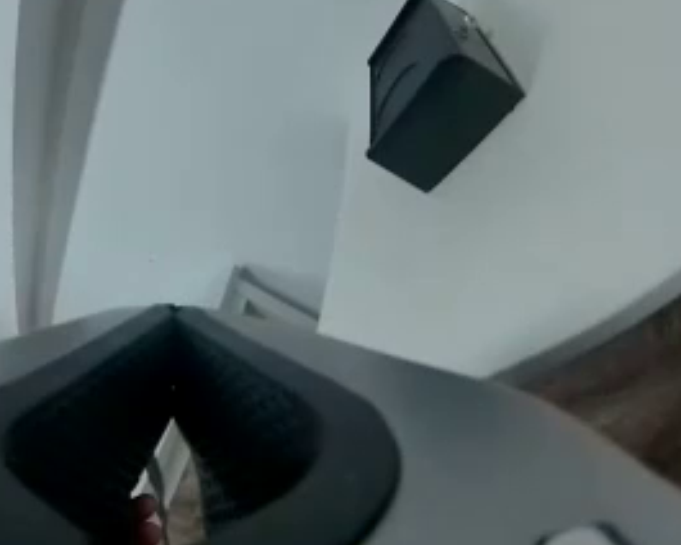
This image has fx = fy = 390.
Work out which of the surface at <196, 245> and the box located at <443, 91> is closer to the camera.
The box located at <443, 91>.

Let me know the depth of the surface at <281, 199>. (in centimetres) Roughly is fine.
94 cm.

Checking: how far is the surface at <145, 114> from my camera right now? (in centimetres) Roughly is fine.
77 cm.

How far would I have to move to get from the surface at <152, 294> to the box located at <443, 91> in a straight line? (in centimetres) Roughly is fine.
137 cm.

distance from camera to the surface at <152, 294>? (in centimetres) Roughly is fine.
142 cm.

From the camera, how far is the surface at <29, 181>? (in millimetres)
911 mm.

